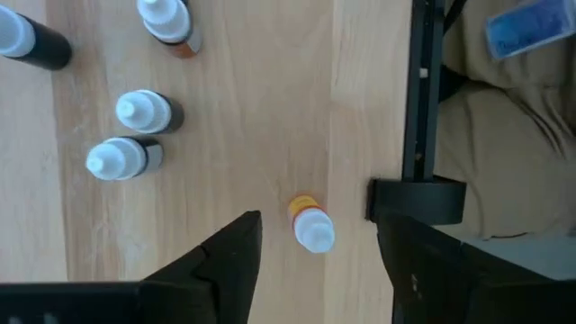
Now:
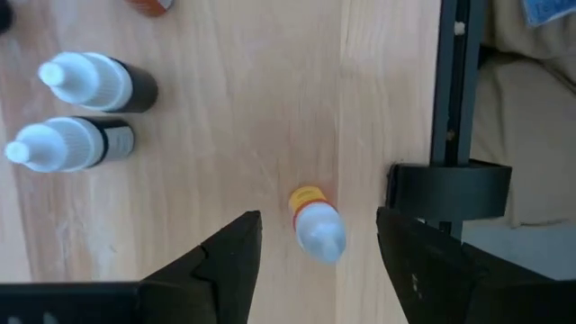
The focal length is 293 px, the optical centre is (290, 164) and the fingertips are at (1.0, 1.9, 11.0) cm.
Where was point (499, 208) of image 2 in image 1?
[457, 216]
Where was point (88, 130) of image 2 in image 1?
[137, 148]
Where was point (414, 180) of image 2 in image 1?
[389, 192]
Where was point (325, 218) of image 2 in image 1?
[317, 219]
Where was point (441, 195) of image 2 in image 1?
[410, 205]
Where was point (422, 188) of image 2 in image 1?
[395, 199]
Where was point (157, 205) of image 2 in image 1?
[179, 208]
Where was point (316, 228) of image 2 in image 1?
[311, 230]
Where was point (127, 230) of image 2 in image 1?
[152, 229]
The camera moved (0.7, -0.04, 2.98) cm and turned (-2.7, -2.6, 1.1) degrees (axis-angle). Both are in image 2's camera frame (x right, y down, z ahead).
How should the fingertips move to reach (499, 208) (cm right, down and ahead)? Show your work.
In image 1: (457, 216)
Lens distortion: small
Without the rotation = (457, 216) rotated by (2.7, 2.6, -1.1) degrees = (475, 200)
Shift in x = 475 − 499 = -24 px
Pixels from centre = 475 − 290 = 185 px
Depth = (focal length × move right − pixels from centre × move ahead) / shift = (293 × 0.7 − 185 × 2.98) / (-24) = (205.1 − 551.3) / (-24) = -346.2 / (-24) = 14.4 cm
Right of the camera = (x − centre x) × depth / focal length = (499 − 290) × 14.4 / 293 = 10.3 cm
Down from the camera = (y − centre y) × depth / focal length = (208 − 164) × 14.4 / 293 = 2.2 cm
Offset = (right, down, depth) − fingertips = (10.3, 2.2, 14.4) − (1.0, 1.9, 11.0) = (9.3, 0.3, 3.4) cm
Between the fingers? no
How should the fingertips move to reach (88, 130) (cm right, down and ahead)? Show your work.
In image 1: (137, 148)
Lens distortion: small
Without the rotation = (137, 148) rotated by (2.7, 2.6, -1.1) degrees = (153, 137)
Shift in x = 153 − 88 = 65 px
Pixels from centre = 153 − 290 = -137 px
Depth = (focal length × move right − pixels from centre × move ahead) / shift = (293 × 0.7 − (-137) × 2.98) / 65 = (205.1 − (-408.26)) / 65 = 613.36 / 65 = 9.4 cm
Right of the camera = (x − centre x) × depth / focal length = (88 − 290) × 9.4 / 293 = -6.5 cm
Down from the camera = (y − centre y) × depth / focal length = (130 − 164) × 9.4 / 293 = -1.1 cm
Offset = (right, down, depth) − fingertips = (-6.5, -1.1, 9.4) − (1.0, 1.9, 11.0) = (-7.5, -3.0, -1.6) cm
Between the fingers? no
